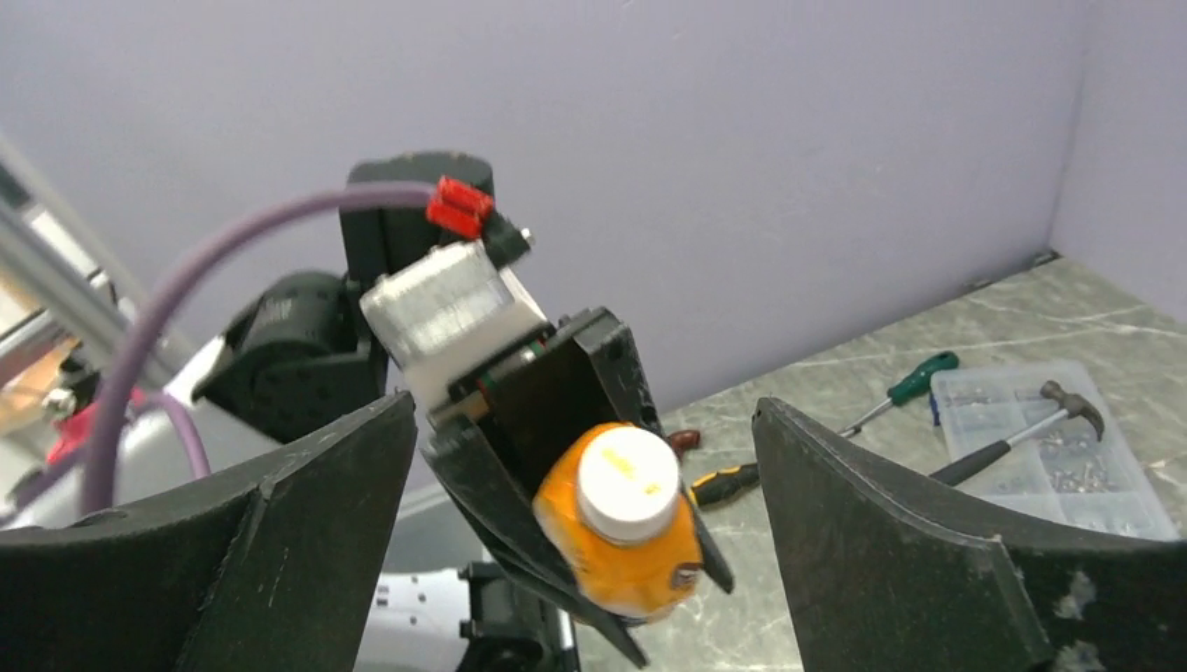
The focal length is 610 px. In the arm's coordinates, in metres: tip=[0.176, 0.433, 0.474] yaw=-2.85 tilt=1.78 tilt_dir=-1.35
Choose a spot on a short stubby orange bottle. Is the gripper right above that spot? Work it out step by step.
Short stubby orange bottle: at (612, 507)
Where the gripper would land: (632, 513)
Gap right in the picture: about -0.006 m
Gap up in the picture: about 0.002 m
Picture right, in the arm's axes = (cos(yaw), sin(yaw)) = (cos(-2.85), sin(-2.85)) = (-0.958, -0.287)
Picture up, in the arm's axes = (-sin(yaw), cos(yaw)) = (0.287, -0.958)
Move = gap right * picture right + gap up * picture up = -0.006 * (-0.958, -0.287) + 0.002 * (0.287, -0.958) = (0.006, 0.000) m
Target = tip + move = (0.176, 0.433) + (0.006, 0.000) = (0.182, 0.433) m
Length of the move = sqrt(0.006^2 + 0.000^2) = 0.006 m
Lined up (within 0.02 m)? 0.006 < 0.02, so yes
